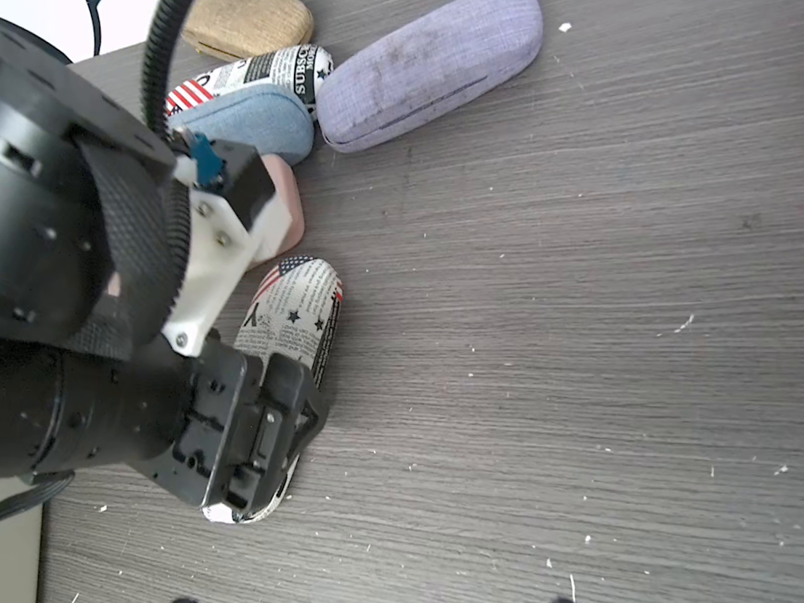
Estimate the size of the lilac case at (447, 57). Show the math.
Actual size ≈ 15.8 cm
Edge pixels: (318, 123), (540, 11)
Apparent size = sqrt((540 - 318)^2 + (123 - 11)^2) = 249 px
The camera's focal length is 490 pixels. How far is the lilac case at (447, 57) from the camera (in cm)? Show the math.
Distance = focal length * actual size / apparent size = 490 * 15.8 / 249 = 31.1 cm
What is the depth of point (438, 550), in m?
0.258
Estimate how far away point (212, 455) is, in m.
0.207
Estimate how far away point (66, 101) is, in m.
0.111
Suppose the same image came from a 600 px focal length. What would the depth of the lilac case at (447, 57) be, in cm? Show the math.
Distance = focal length * actual size / apparent size = 600 * 15.8 / 249 = 38.1 cm
